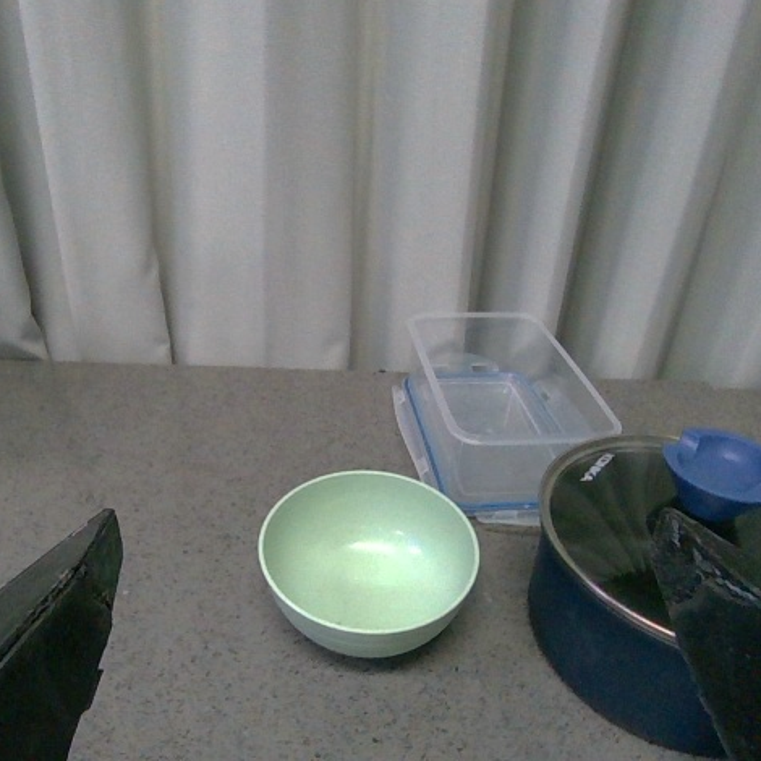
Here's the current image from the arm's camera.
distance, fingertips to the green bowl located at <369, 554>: 366 mm
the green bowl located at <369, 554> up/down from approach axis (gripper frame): down: 262 mm
